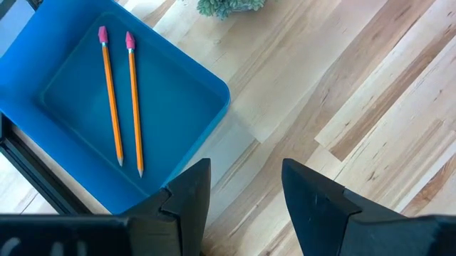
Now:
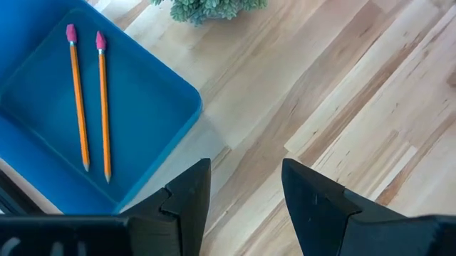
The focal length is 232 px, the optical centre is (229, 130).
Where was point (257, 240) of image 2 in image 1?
[289, 234]
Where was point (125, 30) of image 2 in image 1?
[153, 27]
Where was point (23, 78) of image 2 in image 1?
[62, 80]
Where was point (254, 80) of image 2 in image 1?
[281, 71]
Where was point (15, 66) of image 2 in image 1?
[55, 69]
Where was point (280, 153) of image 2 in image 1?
[311, 145]
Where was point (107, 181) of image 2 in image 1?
[140, 175]
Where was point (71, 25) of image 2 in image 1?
[103, 27]
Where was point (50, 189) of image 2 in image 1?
[89, 182]
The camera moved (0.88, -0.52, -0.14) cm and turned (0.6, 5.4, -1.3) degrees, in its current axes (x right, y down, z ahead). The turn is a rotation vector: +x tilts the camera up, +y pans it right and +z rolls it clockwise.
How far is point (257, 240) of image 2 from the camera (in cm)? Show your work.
In image 1: (289, 234)
Lens distortion: small
With the camera's turn undone = (289, 234) rotated by (-0.6, -5.4, 1.3) degrees = (264, 236)
Parallax in x = 264 - 257 = 7 px, too small to triangulate
Depth ≈ 29.6 cm
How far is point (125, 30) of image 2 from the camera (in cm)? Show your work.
In image 1: (153, 27)
Lens distortion: small
With the camera's turn undone = (153, 27) rotated by (-0.6, -5.4, 1.3) degrees = (131, 24)
Parallax in x = 131 - 125 = 6 px, too small to triangulate
Depth ≈ 31.9 cm
